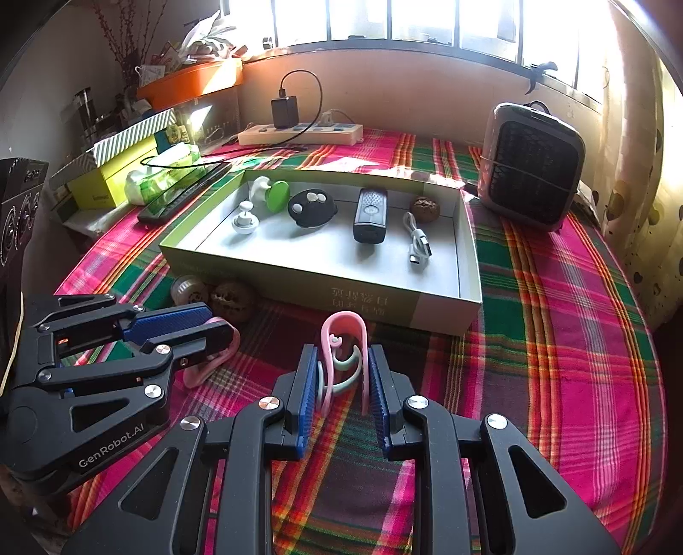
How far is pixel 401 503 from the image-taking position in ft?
0.315

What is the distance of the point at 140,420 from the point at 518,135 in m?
0.341

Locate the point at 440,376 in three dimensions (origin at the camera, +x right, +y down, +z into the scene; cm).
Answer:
(6.1, 5.4, 14.4)

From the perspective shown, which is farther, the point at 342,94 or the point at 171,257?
the point at 342,94

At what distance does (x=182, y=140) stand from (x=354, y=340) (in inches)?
25.84

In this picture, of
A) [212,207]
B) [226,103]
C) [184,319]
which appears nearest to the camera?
[184,319]

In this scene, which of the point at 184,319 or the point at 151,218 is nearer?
the point at 184,319

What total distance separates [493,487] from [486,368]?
0.368 ft

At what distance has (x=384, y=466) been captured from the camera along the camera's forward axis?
111 mm

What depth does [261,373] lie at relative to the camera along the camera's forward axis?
15.0 cm

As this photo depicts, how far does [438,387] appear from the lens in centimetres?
13.9

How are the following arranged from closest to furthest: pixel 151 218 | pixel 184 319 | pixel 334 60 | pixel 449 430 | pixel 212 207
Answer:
pixel 449 430
pixel 184 319
pixel 212 207
pixel 151 218
pixel 334 60

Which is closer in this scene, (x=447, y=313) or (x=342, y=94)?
(x=447, y=313)

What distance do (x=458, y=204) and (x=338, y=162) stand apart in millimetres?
201

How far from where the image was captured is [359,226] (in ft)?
0.686

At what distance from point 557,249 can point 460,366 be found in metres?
0.210

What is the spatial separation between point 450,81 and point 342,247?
471 mm

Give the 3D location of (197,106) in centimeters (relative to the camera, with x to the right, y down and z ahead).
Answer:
(-32.0, -40.4, 42.5)

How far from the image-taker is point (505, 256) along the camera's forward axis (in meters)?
0.214

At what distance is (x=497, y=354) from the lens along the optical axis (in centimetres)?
14.9

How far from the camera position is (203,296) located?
7.02 inches

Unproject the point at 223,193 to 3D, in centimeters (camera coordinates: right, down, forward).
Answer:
(-12.4, -9.9, 25.0)

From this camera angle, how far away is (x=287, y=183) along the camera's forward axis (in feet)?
0.834
